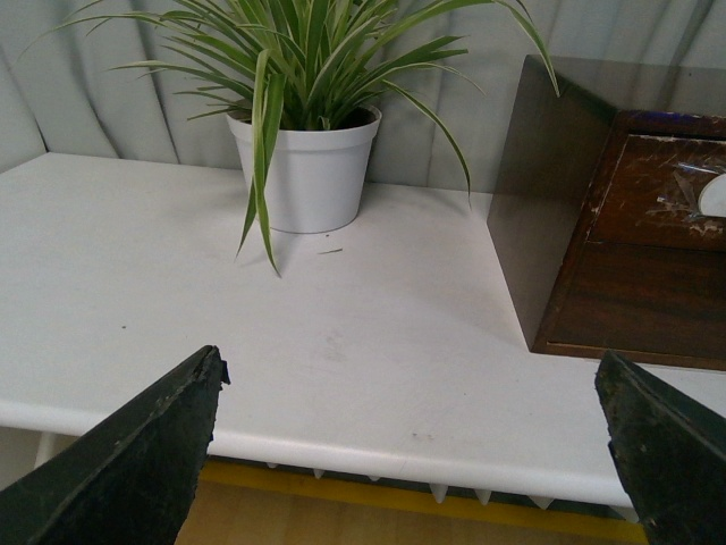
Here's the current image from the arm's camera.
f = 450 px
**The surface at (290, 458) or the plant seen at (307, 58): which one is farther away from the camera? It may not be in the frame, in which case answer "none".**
The plant seen at (307, 58)

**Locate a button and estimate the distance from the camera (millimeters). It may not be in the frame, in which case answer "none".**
none

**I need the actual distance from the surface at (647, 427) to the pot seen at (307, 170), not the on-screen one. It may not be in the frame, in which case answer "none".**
Approx. 463mm

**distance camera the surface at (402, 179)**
Approx. 711mm

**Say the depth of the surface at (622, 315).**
Approx. 371mm

